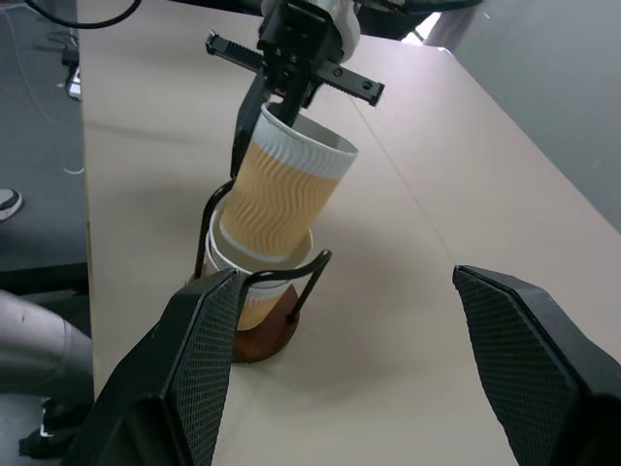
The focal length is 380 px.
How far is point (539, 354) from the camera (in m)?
0.068
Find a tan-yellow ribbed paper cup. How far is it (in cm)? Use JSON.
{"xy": [292, 169], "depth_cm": 21.4}
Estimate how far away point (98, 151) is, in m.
0.408
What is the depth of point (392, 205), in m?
0.510
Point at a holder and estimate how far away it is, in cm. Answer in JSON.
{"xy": [257, 344], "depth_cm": 32.3}
